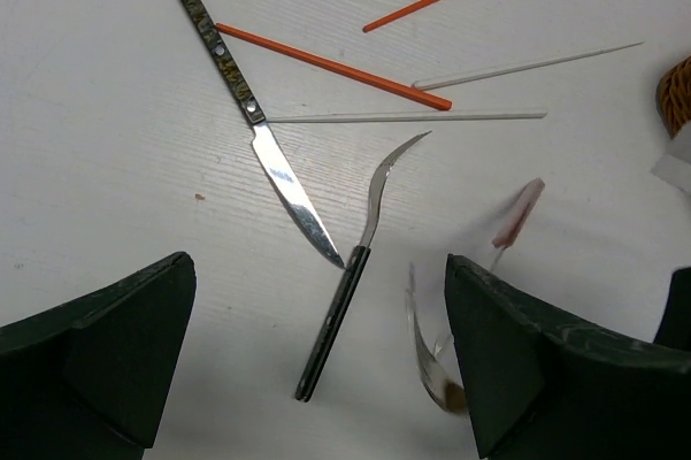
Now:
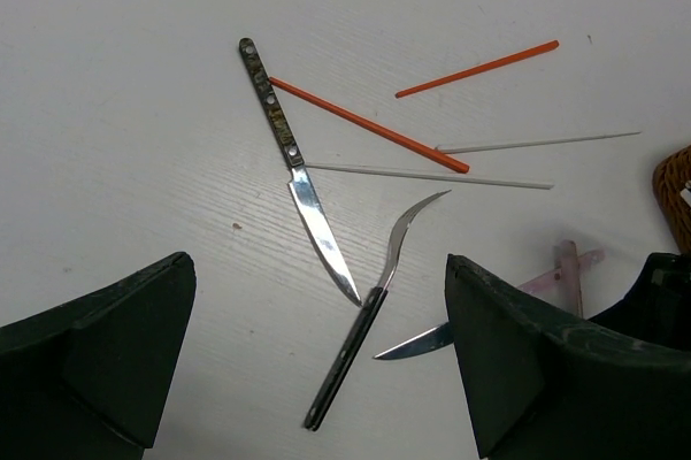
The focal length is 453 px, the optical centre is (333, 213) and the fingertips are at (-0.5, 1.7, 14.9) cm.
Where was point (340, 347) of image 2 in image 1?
[326, 313]
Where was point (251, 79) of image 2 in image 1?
[195, 28]
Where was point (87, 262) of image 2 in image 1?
[41, 255]
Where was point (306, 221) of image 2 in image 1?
[276, 184]
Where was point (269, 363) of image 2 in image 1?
[251, 339]
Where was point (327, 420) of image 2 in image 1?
[317, 390]
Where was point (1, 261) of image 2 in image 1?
out of view
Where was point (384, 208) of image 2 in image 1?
[360, 159]
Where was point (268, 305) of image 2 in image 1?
[244, 278]
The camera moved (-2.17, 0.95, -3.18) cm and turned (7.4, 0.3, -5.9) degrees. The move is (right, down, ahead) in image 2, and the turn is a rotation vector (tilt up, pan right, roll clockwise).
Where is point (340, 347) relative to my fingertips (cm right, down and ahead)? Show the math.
Same point in image 1: (326, 313)
Lens distortion: small
Corrected for the turn = (326, 313) rotated by (-7.4, -0.3, 5.9) degrees = (310, 375)
Parallax in x = 310 − 340 = -30 px
Pixels from centre = 310 − 333 = -23 px
Depth = (focal length × move right − pixels from centre × move ahead) ÷ parallax = (453 × (-2.17) − (-23) × (-3.18)) ÷ (-30) = (-983.01 − 73.14) ÷ (-30) = -1056.15 ÷ (-30) = 35.2 cm
Right of the camera = (x − centre x) × depth ÷ focal length = (340 − 333) × 35.2 ÷ 453 = 0.5 cm
Down from the camera = (y − centre y) × depth ÷ focal length = (347 − 213) × 35.2 ÷ 453 = 10.4 cm
Offset = (right, down, depth) − fingertips = (0.5, 10.4, 35.2) − (-0.5, 1.7, 14.9) = (1.0, 8.7, 20.3) cm
Would closing now pinch that exact spot? no
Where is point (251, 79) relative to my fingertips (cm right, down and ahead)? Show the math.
Same point in image 1: (195, 28)
Lens distortion: small
Corrected for the turn = (195, 28) rotated by (-7.4, -0.3, 5.9) degrees = (215, 80)
Parallax in x = 215 − 251 = -36 px
Pixels from centre = 215 − 333 = -118 px
Depth = (focal length × move right − pixels from centre × move ahead) ÷ parallax = (453 × (-2.17) − (-118) × (-3.18)) ÷ (-36) = (-983.01 − 375.24) ÷ (-36) = -1358.25 ÷ (-36) = 37.7 cm
Right of the camera = (x − centre x) × depth ÷ focal length = (251 − 333) × 37.7 ÷ 453 = -6.8 cm
Down from the camera = (y − centre y) × depth ÷ focal length = (79 − 213) × 37.7 ÷ 453 = -11.2 cm
Offset = (right, down, depth) − fingertips = (-6.8, -11.2, 37.7) − (-0.5, 1.7, 14.9) = (-6.3, -12.9, 22.8) cm
Would closing now pinch that exact spot? no
